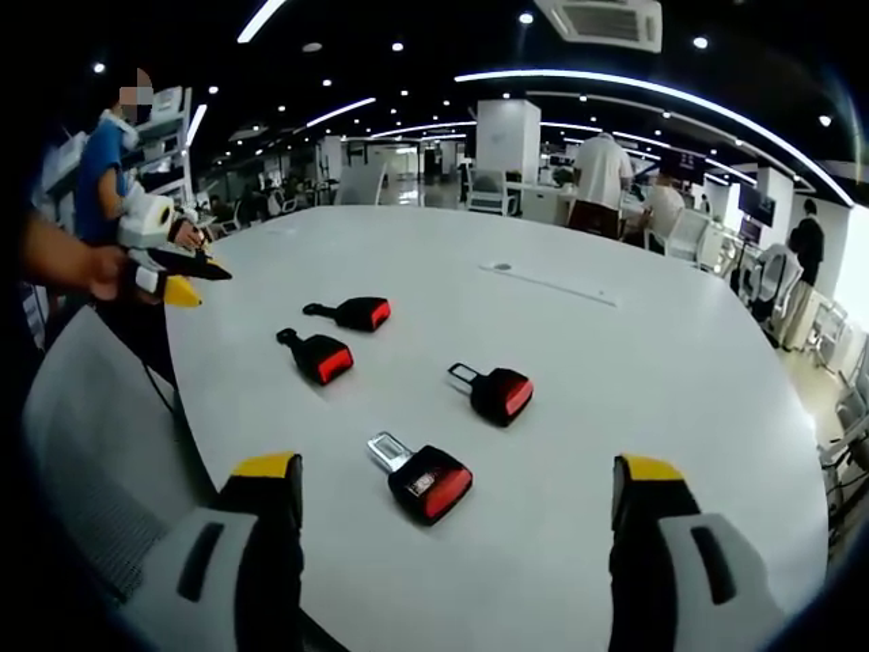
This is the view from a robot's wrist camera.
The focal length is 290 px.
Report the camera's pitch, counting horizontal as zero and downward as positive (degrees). 32
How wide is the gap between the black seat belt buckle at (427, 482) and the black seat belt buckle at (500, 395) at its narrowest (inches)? 2.6
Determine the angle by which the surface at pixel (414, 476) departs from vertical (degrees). 77
